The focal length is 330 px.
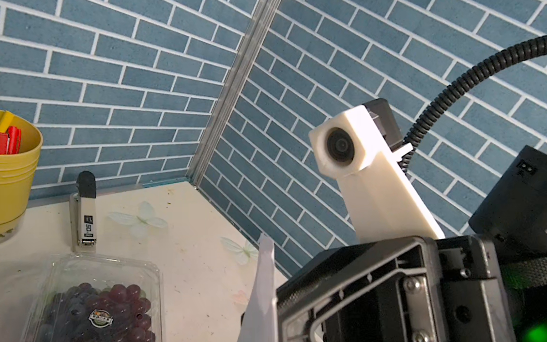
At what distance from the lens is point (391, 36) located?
664 millimetres

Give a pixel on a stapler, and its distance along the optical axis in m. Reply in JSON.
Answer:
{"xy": [85, 214], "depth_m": 0.547}

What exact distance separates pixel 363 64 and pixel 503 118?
27.7 centimetres

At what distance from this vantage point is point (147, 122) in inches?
27.91

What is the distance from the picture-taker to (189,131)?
32.63 inches

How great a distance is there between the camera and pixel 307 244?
2.584 ft

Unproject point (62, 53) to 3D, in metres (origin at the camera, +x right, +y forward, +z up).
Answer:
(-0.327, 0.504, 0.170)

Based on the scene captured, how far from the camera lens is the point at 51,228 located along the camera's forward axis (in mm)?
542

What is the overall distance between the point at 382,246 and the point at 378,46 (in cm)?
61.0

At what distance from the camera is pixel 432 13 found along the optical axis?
625 millimetres

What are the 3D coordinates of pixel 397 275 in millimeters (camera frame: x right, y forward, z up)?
(58, 153, -46)

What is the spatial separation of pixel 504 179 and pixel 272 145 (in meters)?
0.631

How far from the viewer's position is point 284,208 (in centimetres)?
81.2

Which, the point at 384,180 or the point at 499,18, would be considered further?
the point at 499,18

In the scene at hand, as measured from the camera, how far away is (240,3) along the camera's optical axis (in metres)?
0.730

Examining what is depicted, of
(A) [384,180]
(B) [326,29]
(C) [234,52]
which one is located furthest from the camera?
(C) [234,52]

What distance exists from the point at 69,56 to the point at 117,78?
3.62 inches

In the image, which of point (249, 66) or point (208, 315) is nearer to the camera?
point (208, 315)
